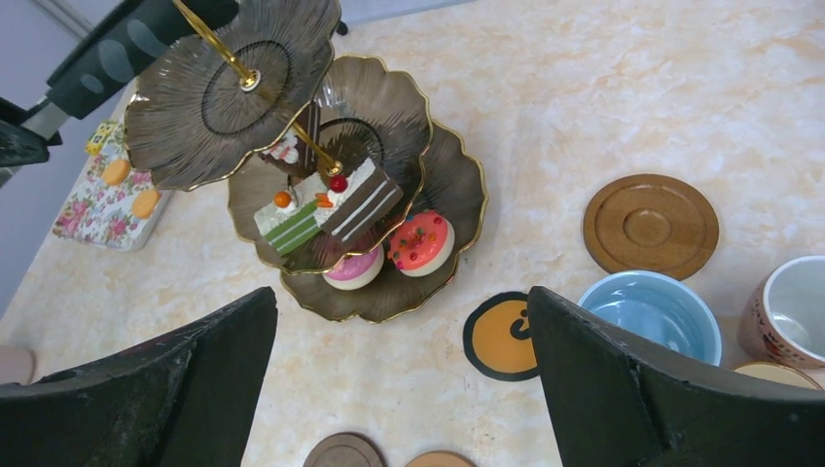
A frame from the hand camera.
Left or right: where is the light blue mug near (640, 301) relative to the jaws? Tell me briefly. Answer: Right.
Give the lateral move that would center the gripper on the orange-brown mug near (780, 336). Tell me briefly. Answer: Maybe 23.0 centimetres to the right.
